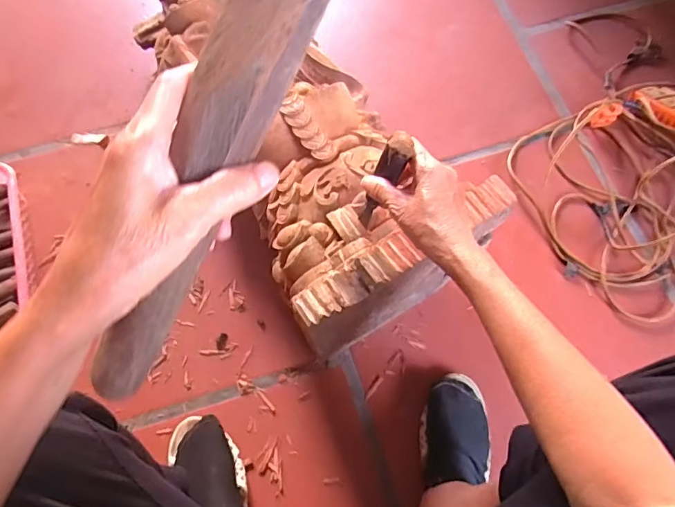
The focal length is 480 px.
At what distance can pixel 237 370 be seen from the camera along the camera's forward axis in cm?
71.7

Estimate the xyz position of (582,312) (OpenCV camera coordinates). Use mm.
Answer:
(379, 90, 743)

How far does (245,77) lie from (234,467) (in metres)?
0.55

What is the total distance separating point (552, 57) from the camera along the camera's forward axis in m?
0.91

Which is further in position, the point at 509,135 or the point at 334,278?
the point at 509,135

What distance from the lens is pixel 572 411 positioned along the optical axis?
0.31 metres

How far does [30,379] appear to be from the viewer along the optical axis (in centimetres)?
23.7

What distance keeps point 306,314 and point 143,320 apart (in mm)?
259

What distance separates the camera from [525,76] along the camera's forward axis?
0.90 meters

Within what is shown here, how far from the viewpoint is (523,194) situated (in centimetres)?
79.3

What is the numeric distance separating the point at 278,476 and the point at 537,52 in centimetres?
86.6

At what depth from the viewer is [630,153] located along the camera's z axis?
2.679 ft

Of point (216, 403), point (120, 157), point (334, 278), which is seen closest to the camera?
point (120, 157)

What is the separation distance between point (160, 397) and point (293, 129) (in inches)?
16.95

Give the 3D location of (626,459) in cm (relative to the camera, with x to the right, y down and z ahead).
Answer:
(17.2, 12.2, 28.6)

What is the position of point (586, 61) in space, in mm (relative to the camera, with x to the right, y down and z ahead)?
(461, -353, 888)

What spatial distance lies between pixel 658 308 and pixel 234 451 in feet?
2.15

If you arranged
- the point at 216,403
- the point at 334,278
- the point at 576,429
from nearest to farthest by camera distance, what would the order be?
1. the point at 576,429
2. the point at 334,278
3. the point at 216,403

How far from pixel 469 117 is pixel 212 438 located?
0.70 m

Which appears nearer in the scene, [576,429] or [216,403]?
[576,429]

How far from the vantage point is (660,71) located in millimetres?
873

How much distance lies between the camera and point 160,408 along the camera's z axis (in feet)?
2.29

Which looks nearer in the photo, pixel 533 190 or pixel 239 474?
pixel 239 474
